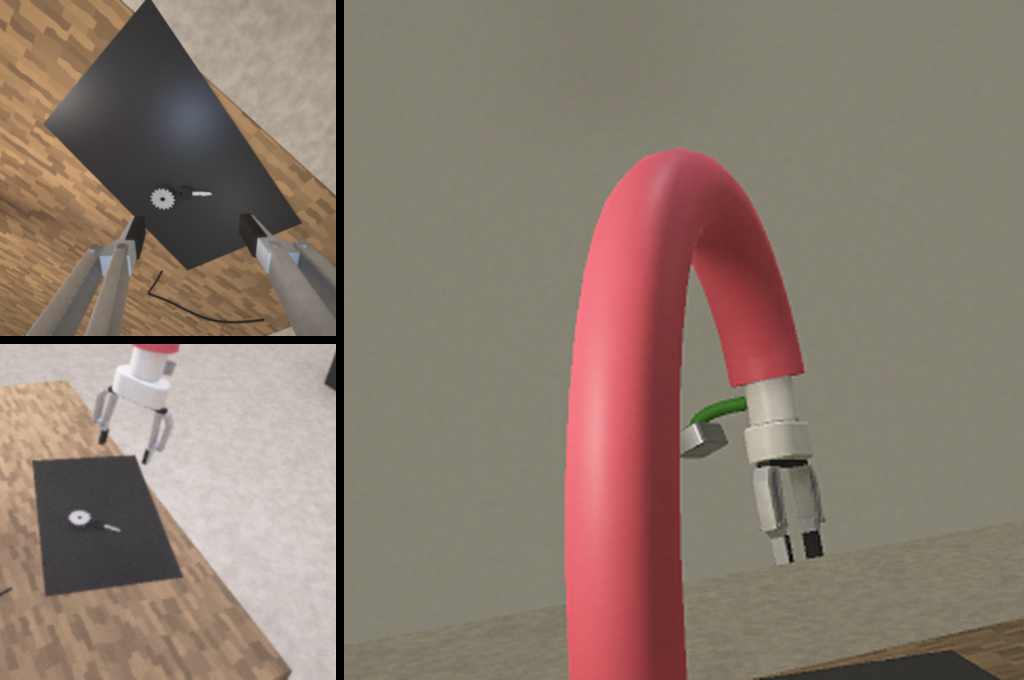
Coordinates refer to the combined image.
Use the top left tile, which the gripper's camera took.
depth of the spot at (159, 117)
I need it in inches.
about 9.0 inches
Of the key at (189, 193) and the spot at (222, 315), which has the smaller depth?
the key at (189, 193)
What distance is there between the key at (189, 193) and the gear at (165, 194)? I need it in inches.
about 1.4 inches
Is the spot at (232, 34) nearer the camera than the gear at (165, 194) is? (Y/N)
N
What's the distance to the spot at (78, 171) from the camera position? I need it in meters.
about 0.286 meters
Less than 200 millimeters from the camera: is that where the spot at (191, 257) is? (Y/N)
N
